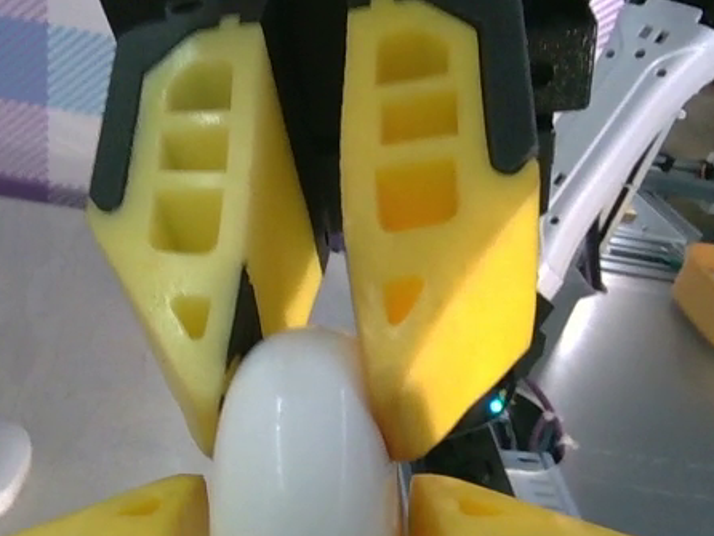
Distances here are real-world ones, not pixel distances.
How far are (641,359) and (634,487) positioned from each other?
195 mm

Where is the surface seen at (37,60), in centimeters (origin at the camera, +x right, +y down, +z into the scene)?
(-33.2, -21.7, 62.6)

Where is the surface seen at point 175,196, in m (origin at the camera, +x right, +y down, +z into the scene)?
(-0.026, -0.010, 0.088)

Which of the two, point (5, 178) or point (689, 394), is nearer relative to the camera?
point (689, 394)

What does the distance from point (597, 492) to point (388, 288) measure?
0.48 m

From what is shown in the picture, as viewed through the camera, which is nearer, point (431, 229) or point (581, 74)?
point (431, 229)

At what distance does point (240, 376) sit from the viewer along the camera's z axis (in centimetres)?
7.5

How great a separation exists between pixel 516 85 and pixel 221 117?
0.04 m

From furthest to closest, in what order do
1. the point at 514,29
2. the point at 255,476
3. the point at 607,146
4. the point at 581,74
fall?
the point at 607,146, the point at 581,74, the point at 514,29, the point at 255,476

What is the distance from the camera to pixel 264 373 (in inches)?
2.90

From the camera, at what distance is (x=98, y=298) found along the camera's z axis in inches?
20.73

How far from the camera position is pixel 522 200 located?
3.10 inches

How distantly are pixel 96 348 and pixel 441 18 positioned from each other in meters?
0.45

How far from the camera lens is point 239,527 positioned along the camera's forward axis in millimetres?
64

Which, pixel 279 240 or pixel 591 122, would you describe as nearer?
pixel 279 240

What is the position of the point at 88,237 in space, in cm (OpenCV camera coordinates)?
(-26.4, -3.0, 59.8)

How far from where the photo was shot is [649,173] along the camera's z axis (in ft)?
3.68

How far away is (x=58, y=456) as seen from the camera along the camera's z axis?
385 millimetres

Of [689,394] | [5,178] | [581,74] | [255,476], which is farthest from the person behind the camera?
[5,178]

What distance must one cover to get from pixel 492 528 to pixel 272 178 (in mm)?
59

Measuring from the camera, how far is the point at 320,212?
0.441 ft

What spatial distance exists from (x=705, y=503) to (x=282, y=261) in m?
0.53

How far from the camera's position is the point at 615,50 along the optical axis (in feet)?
1.36
